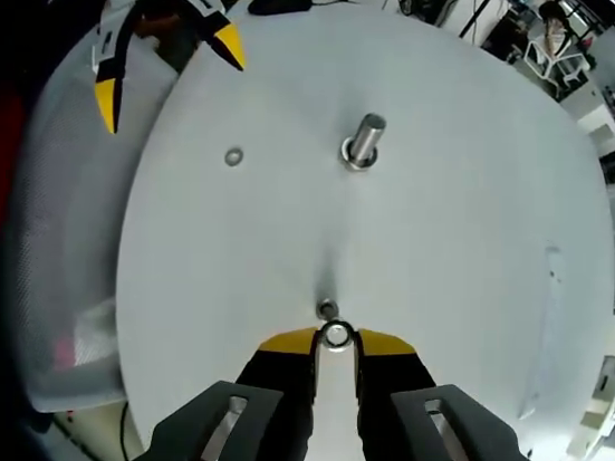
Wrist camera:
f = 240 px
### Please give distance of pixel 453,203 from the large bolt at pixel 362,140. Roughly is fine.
5 inches

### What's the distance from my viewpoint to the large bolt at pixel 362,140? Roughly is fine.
7 inches

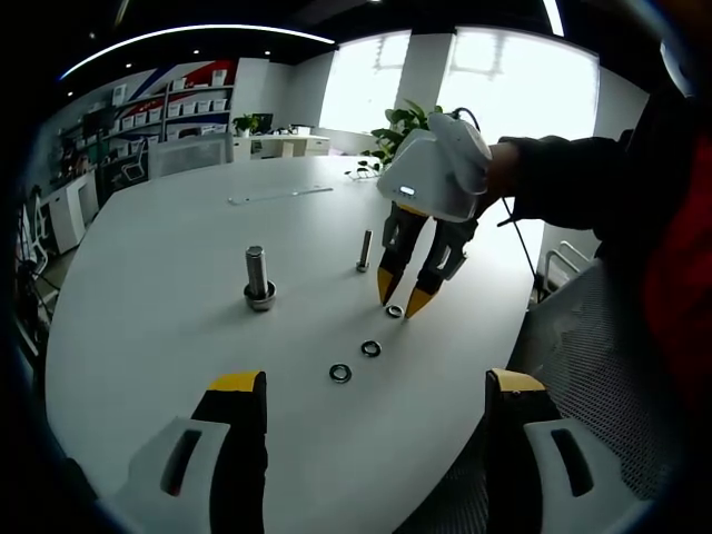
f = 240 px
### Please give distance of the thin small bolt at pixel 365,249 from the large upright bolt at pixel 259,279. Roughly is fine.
6 inches

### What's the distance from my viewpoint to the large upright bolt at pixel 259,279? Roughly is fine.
9 inches

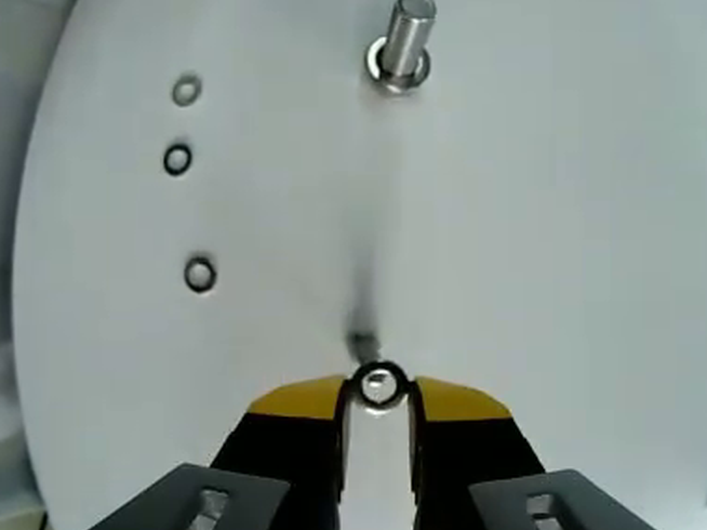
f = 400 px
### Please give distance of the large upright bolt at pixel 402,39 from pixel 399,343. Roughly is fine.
6 inches

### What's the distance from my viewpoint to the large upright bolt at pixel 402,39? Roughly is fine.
6 inches

